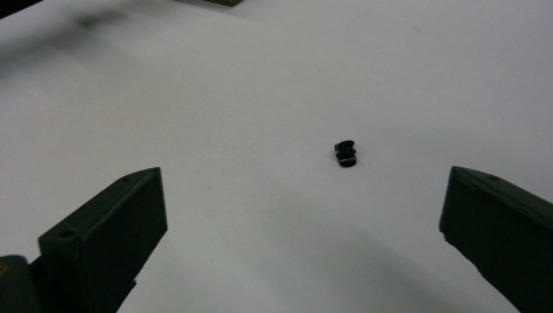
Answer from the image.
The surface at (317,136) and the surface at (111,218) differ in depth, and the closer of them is the surface at (111,218).
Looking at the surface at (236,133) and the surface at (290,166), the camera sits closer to the surface at (290,166).
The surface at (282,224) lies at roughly 151 mm from the camera.
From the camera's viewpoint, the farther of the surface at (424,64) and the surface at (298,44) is the surface at (298,44).
